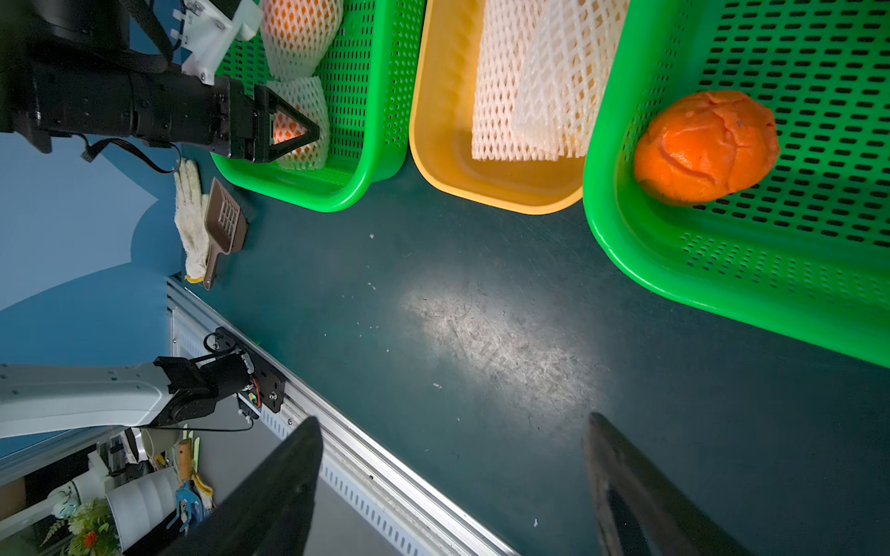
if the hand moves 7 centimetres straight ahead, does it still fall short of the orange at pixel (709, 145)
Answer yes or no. yes
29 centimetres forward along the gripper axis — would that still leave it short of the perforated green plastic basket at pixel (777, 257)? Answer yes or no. no
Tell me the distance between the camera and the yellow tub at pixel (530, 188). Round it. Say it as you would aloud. twenty-nine centimetres
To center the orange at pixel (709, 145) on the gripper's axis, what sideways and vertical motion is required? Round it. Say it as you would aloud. right by fifteen centimetres / up by six centimetres
